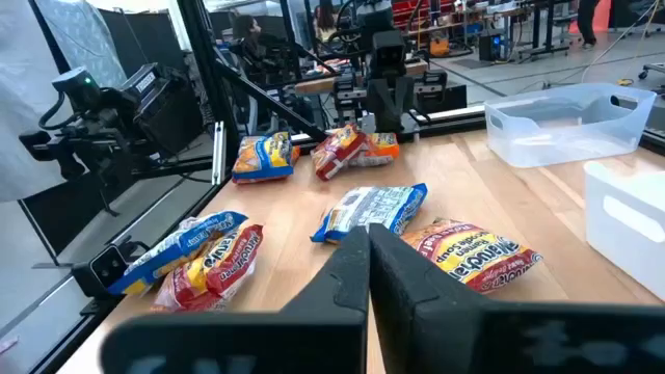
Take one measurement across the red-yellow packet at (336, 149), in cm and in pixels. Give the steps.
Physical span ≈ 10.3 cm
Endpoints: (316, 170), (357, 129)
Span in the image = √((357 - 316)² + (170 - 129)²) = 58 px
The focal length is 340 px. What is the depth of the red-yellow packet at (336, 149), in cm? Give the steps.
Depth = focal length × physical span / span in the image = 340 × 10.3 / 58 = 60.4 cm
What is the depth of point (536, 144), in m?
0.494
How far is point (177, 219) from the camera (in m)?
0.569
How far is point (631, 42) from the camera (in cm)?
380.5
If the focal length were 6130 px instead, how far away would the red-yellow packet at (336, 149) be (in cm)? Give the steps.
Depth = focal length × physical span / span in the image = 6130 × 10.3 / 58 = 1088.6 cm
